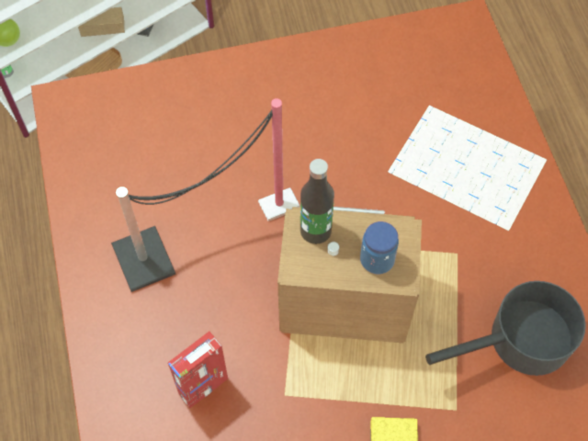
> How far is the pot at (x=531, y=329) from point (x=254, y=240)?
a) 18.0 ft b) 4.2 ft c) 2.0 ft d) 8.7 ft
c
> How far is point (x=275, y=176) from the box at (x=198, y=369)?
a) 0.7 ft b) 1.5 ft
b
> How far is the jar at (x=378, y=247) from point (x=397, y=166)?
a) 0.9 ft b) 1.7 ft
b
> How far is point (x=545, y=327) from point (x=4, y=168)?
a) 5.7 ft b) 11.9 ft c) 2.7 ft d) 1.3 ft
a
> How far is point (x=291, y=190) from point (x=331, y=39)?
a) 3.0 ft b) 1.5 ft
b
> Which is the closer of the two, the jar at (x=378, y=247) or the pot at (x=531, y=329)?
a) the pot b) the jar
b
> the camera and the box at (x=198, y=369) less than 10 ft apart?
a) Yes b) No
a
